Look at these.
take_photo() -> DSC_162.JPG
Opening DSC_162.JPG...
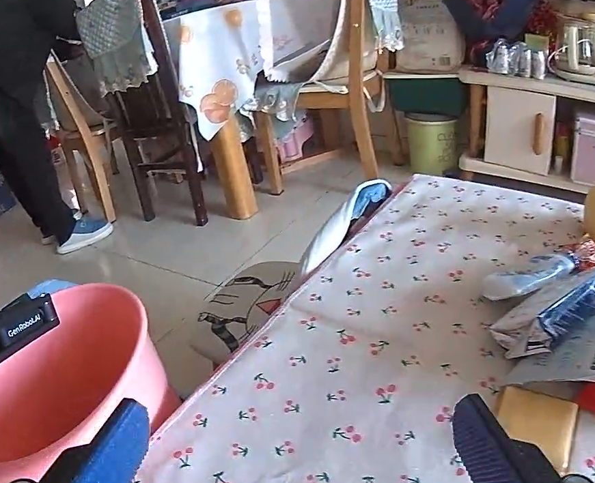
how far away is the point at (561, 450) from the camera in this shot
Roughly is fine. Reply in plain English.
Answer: The distance from the camera to the point at (561, 450) is 196 mm.
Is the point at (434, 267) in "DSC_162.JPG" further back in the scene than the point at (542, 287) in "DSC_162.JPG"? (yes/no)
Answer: yes
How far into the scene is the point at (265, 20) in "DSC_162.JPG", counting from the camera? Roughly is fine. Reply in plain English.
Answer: The camera sees the point at (265, 20) in "DSC_162.JPG" at a depth of 1132 mm.
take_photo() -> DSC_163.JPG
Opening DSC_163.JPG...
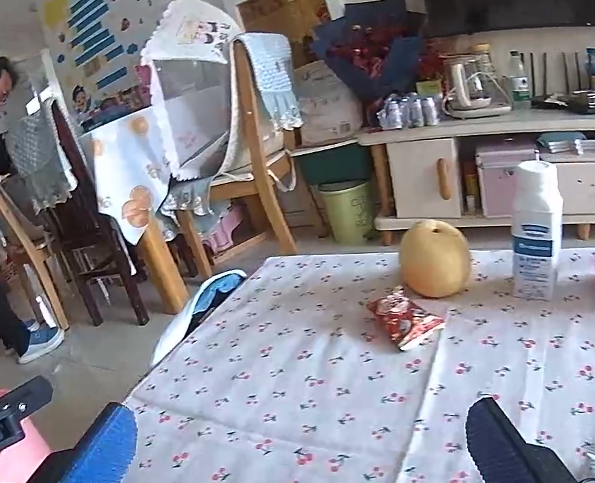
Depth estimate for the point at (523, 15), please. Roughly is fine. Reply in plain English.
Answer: The depth of the point at (523, 15) is 1222 mm.
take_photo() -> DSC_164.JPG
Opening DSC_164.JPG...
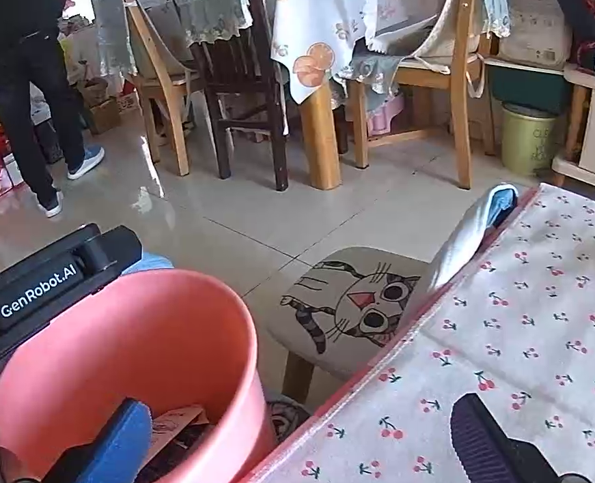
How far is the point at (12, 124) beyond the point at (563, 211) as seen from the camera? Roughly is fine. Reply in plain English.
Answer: Relative to the point at (563, 211), the point at (12, 124) is further back by 1133 mm.
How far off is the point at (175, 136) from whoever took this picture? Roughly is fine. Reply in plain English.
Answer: Judging by eye, the point at (175, 136) is 1732 mm from the camera.
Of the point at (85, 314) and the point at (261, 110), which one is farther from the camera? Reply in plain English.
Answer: Out of the point at (261, 110) and the point at (85, 314), the one further from the camera is the point at (261, 110).
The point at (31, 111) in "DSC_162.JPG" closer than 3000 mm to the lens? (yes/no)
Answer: yes
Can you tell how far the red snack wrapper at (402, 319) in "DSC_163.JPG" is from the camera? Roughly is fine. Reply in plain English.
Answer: The camera sees the red snack wrapper at (402, 319) in "DSC_163.JPG" at a depth of 387 mm.
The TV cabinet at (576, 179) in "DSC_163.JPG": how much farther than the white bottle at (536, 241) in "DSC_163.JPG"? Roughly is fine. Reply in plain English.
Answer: Behind the white bottle at (536, 241) in "DSC_163.JPG", at a greater camera distance, sits the TV cabinet at (576, 179) in "DSC_163.JPG", by 800 mm.
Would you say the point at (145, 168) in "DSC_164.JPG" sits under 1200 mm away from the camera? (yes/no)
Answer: no
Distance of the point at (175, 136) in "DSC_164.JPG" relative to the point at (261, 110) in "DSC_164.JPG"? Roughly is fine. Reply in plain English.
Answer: The Euclidean distance from the point at (261, 110) in "DSC_164.JPG" to the point at (175, 136) in "DSC_164.JPG" measures 385 mm.
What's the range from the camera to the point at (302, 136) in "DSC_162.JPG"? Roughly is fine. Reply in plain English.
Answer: The range from the camera to the point at (302, 136) in "DSC_162.JPG" is 1936 mm.
